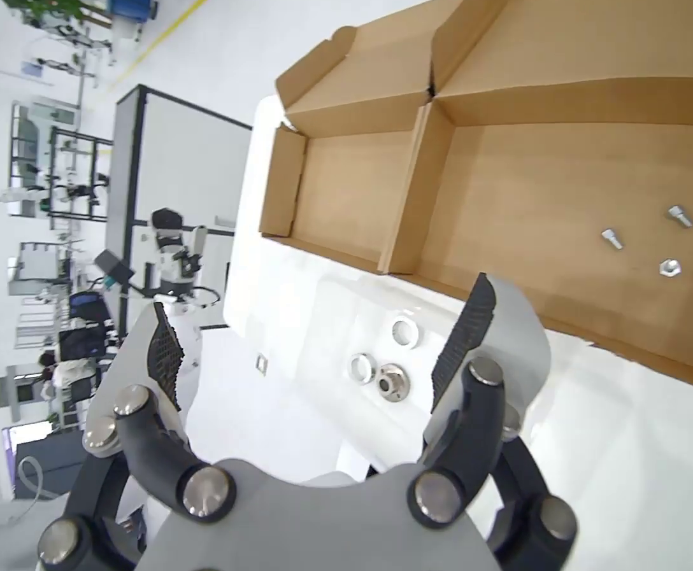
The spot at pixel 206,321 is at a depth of 106 cm.
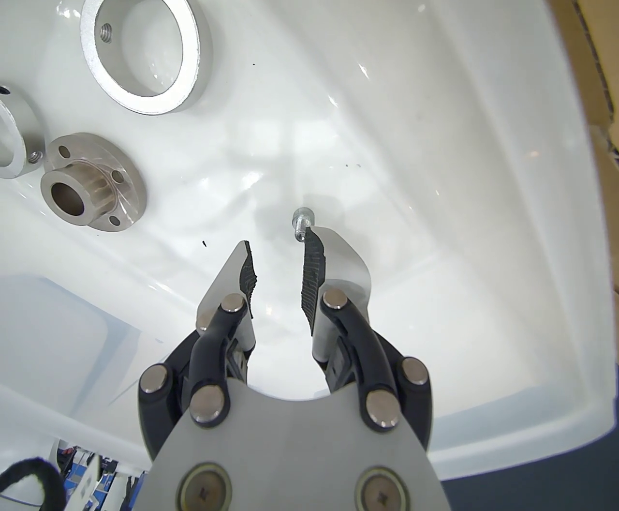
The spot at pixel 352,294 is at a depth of 9 cm.
